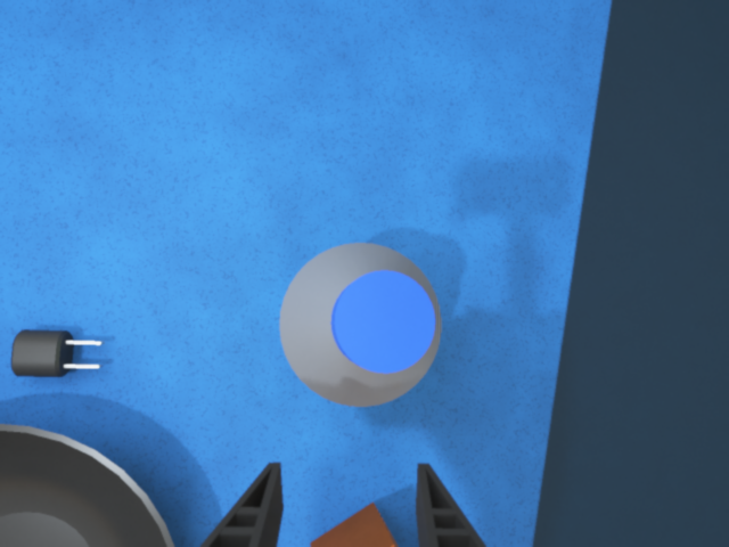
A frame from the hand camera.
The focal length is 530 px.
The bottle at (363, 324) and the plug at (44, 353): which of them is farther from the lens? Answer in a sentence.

The farther one is the plug.

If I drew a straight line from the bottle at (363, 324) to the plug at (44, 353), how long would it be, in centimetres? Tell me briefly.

Around 20.9 centimetres, point to point.

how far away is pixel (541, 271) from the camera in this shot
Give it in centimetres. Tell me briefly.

34.4 centimetres, roughly.

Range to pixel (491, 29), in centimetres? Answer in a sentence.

The camera is 35.7 centimetres from pixel (491, 29).

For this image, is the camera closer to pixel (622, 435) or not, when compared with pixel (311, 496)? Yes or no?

no

